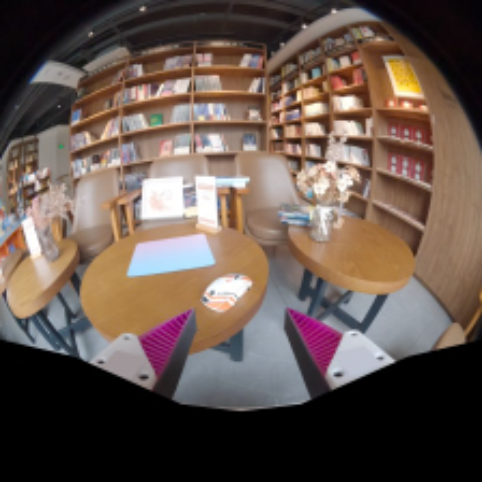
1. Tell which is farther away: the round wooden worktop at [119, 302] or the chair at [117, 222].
the chair
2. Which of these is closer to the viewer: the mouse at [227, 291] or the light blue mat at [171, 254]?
the mouse
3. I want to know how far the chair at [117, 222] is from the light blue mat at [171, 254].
26.0 in
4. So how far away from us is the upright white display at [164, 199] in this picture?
45.4 in
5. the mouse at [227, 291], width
2.6 in
